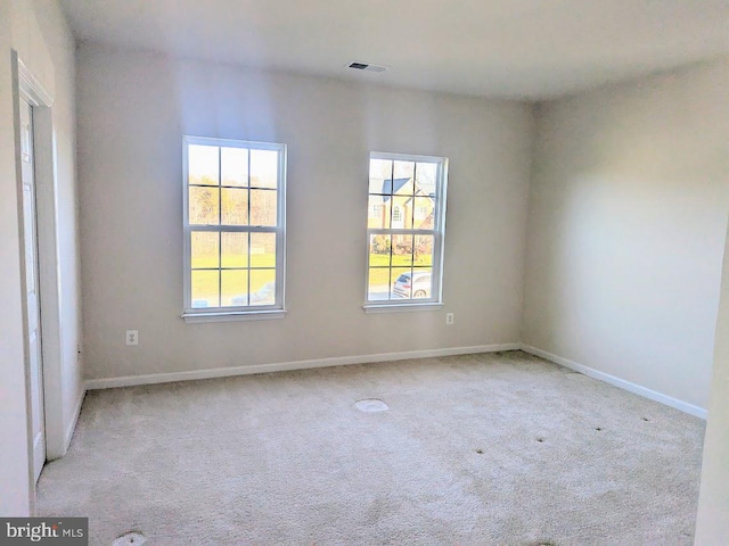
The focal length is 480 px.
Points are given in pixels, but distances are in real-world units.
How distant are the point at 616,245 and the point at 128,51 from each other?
14.4 feet

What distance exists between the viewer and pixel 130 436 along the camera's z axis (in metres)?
3.06

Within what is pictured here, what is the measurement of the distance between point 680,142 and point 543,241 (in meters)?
1.63

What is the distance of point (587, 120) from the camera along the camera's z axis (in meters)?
4.57

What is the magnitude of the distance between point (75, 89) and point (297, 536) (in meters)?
3.42

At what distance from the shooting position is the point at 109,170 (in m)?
3.76

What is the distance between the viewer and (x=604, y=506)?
2.46 m

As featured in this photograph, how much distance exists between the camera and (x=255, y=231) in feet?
14.1

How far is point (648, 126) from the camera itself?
13.2 ft

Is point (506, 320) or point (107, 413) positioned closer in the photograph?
point (107, 413)

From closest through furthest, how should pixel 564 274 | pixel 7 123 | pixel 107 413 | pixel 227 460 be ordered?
pixel 7 123, pixel 227 460, pixel 107 413, pixel 564 274

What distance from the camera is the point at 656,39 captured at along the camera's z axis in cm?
320

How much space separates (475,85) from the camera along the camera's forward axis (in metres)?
4.52

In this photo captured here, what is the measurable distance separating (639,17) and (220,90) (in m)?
3.04

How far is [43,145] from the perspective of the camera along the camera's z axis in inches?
102

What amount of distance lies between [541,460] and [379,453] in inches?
38.4

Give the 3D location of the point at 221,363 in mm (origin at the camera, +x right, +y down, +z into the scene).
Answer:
(-1258, 797, 4262)

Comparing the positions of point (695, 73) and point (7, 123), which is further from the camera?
point (695, 73)

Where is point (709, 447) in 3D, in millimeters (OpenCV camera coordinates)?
(756, 383, 1062)

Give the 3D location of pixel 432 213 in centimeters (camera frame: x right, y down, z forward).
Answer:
(70, -62, 504)

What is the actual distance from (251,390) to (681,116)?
13.2 ft

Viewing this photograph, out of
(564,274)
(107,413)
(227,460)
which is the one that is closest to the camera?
(227,460)

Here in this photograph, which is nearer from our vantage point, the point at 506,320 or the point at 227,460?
the point at 227,460
